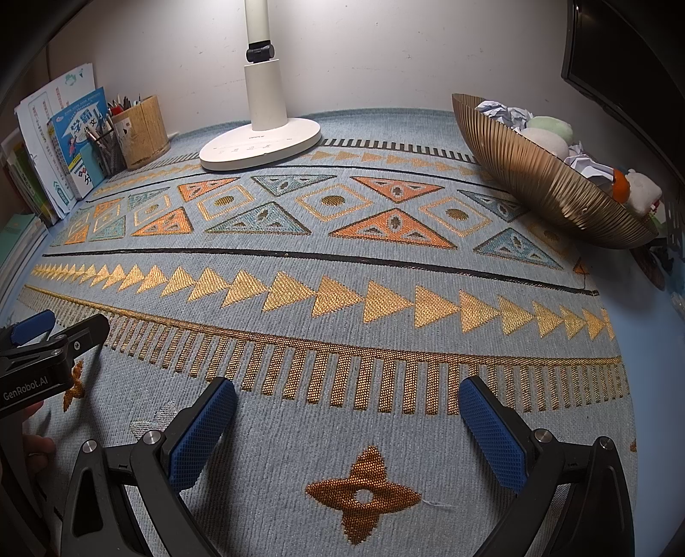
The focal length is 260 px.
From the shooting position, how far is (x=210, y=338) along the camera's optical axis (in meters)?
0.12

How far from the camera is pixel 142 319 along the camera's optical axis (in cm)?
12.9

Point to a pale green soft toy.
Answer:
(549, 124)

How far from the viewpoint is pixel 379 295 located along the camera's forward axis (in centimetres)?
13.6

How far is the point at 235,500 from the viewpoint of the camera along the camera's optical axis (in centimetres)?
7.5

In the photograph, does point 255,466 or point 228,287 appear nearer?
point 255,466

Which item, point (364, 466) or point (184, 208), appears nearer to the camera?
point (364, 466)

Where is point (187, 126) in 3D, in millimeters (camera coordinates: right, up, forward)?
(-310, 349, 375)

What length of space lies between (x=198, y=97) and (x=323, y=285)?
48.5cm

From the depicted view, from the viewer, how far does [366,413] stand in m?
0.10

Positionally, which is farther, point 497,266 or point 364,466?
point 497,266

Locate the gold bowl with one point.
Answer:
[544,180]

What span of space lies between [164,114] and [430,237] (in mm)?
566

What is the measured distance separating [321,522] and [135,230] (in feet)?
0.89

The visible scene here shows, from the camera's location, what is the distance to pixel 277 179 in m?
0.22

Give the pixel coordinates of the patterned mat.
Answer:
(342, 256)

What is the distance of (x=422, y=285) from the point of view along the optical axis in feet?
0.46

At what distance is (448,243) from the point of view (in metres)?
0.16

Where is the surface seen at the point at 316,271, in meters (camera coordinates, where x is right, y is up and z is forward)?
(-0.015, 0.016, 0.147)

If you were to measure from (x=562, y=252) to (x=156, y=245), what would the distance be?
33.7cm
